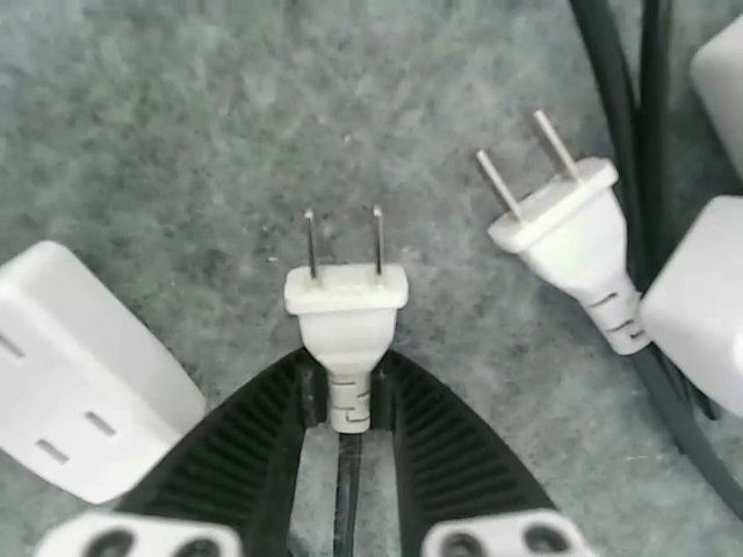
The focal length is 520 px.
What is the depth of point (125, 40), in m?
0.09
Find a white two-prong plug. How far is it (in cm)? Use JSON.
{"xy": [344, 304], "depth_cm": 10.7}
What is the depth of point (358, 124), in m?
0.10
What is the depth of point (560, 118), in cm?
10.3
